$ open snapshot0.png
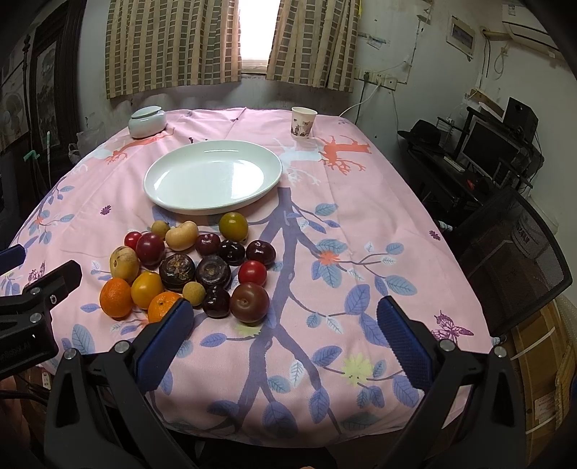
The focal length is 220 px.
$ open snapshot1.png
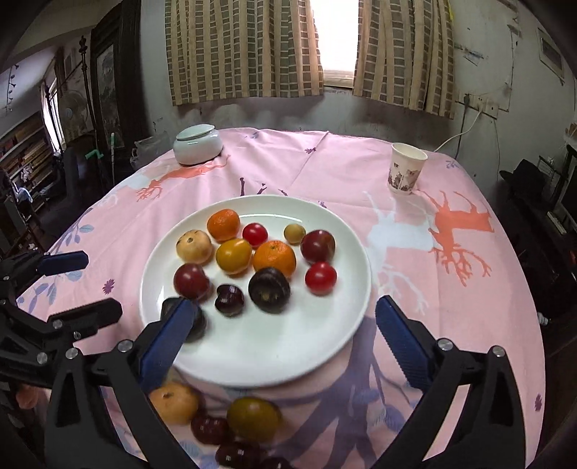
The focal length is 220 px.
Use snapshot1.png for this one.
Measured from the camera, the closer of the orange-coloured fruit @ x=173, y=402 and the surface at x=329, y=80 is the orange-coloured fruit @ x=173, y=402.
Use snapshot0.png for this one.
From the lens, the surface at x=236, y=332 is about 0.197 m away.
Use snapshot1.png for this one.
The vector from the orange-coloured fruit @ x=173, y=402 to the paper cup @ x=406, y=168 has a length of 0.445 m.
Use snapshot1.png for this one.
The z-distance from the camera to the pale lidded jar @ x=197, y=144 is 0.492 m.
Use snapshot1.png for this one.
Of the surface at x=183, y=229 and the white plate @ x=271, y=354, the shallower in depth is the white plate @ x=271, y=354.
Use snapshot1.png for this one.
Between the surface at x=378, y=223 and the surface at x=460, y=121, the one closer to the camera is the surface at x=378, y=223.
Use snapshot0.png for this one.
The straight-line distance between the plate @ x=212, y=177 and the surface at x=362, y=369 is 0.386 m.
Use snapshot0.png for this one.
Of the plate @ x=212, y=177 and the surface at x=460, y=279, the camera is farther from the plate @ x=212, y=177.
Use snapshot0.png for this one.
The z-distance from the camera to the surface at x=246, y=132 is 0.592 m.
